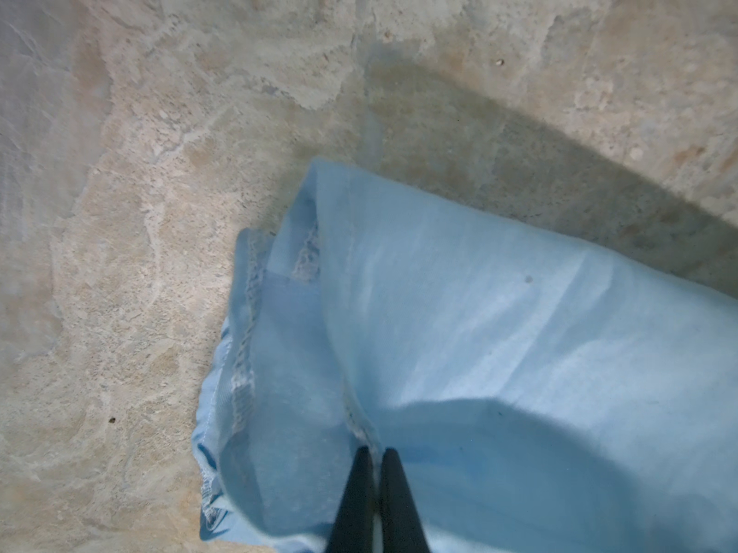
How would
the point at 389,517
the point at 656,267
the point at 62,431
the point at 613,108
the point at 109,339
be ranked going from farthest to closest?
1. the point at 62,431
2. the point at 109,339
3. the point at 656,267
4. the point at 613,108
5. the point at 389,517

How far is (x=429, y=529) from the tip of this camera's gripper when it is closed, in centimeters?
6.4

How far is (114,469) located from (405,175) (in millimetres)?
248

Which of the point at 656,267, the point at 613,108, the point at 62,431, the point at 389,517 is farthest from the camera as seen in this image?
the point at 62,431

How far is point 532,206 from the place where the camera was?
139 millimetres

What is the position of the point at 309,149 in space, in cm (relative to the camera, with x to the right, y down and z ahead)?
(-2.6, -5.0, 13.4)

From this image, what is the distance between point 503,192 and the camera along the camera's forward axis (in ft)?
0.452

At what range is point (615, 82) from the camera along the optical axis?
12.4cm

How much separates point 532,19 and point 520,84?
0.066 ft

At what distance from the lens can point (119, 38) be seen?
4.83 inches

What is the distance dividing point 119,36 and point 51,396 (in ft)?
0.606

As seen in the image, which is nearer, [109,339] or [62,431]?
[109,339]

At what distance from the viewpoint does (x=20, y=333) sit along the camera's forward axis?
167mm

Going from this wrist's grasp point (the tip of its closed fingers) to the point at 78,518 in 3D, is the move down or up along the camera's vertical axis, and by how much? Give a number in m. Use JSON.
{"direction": "down", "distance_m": 0.106}

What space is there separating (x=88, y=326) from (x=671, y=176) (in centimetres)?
28.8

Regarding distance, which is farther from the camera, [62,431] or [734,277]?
[62,431]

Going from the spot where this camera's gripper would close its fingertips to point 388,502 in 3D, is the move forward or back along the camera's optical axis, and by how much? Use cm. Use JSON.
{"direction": "back", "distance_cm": 2.3}

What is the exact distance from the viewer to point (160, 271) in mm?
154

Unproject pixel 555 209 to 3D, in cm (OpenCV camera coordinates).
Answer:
(8.4, -2.8, 14.0)

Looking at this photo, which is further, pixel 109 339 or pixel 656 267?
pixel 109 339

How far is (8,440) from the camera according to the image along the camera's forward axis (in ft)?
0.632

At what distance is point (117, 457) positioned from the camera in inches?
7.71

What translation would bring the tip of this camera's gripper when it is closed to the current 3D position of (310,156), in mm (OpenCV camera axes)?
(-25, -101, 42)

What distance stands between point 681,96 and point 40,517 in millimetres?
433

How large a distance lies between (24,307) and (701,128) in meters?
0.325

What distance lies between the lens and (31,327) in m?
0.166

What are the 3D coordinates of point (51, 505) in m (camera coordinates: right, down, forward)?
(-0.219, 0.148, 0.212)
